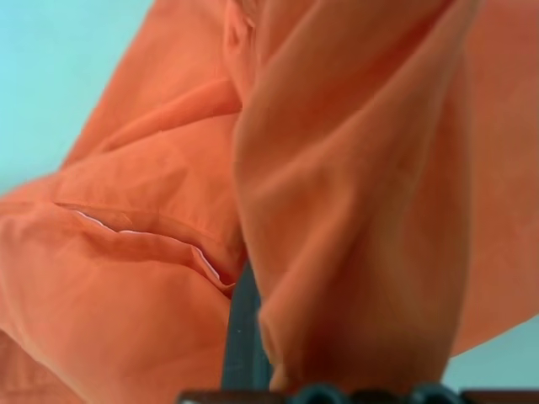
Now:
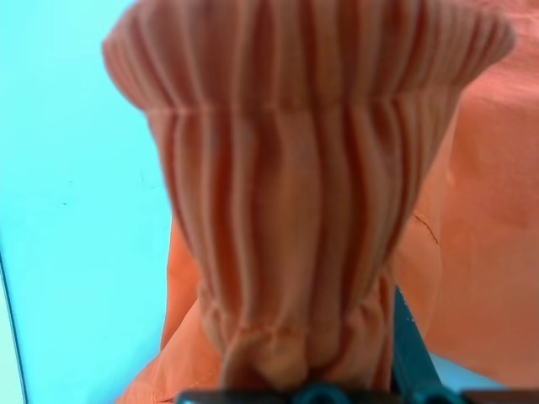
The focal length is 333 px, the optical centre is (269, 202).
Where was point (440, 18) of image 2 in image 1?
out of view
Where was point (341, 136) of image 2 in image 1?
out of view
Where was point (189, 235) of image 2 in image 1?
moved
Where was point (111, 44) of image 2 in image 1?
out of view
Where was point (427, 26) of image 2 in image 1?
out of view
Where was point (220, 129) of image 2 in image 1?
out of view
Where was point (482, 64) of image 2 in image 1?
out of view
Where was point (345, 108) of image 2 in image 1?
out of view
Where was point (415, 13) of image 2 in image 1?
out of view
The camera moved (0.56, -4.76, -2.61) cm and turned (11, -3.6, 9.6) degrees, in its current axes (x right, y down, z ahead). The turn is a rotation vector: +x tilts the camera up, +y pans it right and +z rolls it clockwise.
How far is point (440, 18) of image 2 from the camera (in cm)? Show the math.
In image 1: out of view, so can't triangulate
Estimated depth ~ 5.5 cm
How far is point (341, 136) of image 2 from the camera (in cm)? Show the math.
In image 1: out of view, so can't triangulate
Estimated depth ~ 6.1 cm
